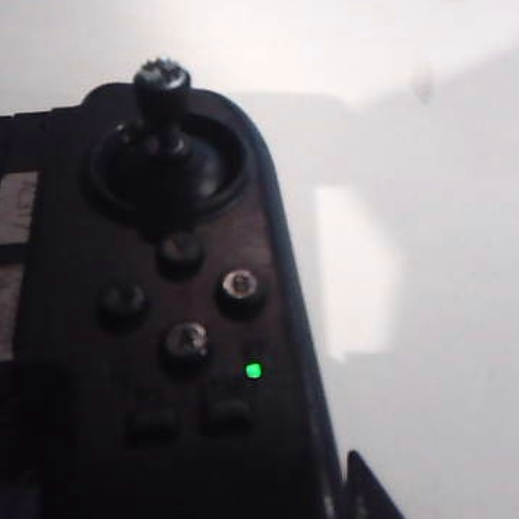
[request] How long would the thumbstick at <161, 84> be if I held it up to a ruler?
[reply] 17 mm
